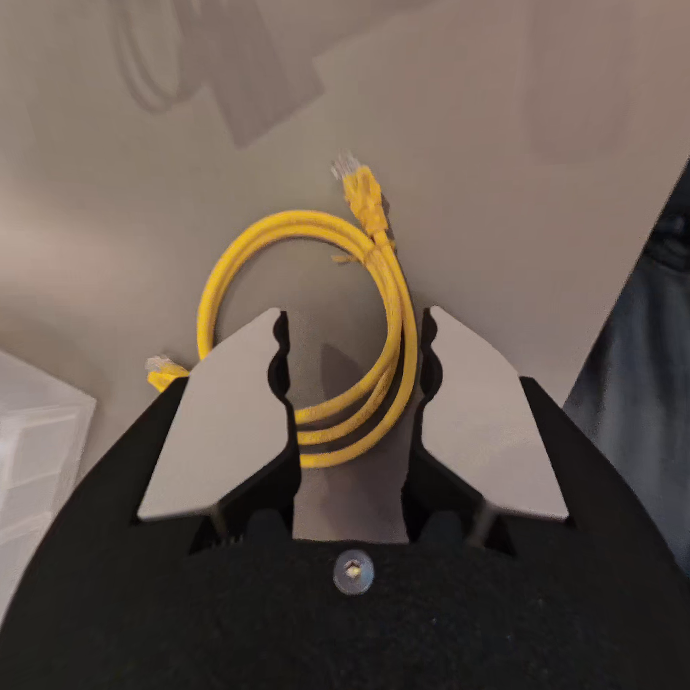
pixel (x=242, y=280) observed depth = 18.7 cm.
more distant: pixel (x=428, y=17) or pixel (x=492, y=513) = Pixel (x=428, y=17).
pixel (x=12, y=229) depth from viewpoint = 24.0 cm.
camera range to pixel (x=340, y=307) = 17.0 cm.
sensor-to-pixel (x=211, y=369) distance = 9.5 cm.
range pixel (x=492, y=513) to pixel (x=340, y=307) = 12.3 cm.
